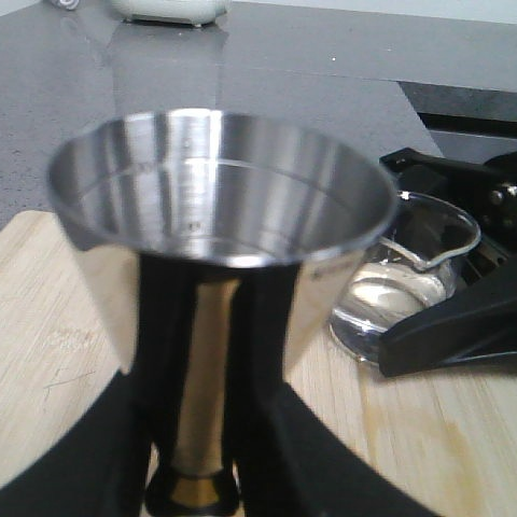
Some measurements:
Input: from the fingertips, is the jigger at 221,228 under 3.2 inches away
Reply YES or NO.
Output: YES
